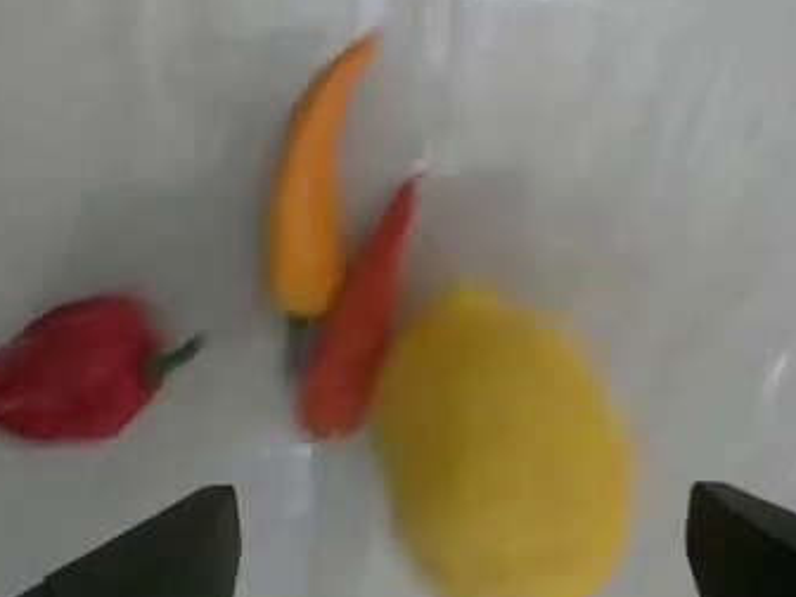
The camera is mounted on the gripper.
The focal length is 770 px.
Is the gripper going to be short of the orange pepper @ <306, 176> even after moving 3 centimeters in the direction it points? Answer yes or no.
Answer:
yes
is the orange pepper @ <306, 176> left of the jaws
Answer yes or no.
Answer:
yes
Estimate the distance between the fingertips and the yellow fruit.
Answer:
3.7 centimeters
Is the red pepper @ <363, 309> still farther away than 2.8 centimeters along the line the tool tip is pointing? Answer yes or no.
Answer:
yes
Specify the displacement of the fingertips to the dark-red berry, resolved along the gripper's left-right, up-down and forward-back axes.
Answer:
7.3 centimeters left / 0.6 centimeters up / 4.6 centimeters forward
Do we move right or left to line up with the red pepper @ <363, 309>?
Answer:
left
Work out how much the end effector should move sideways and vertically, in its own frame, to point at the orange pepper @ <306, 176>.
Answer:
2.6 centimeters left / 4.0 centimeters up
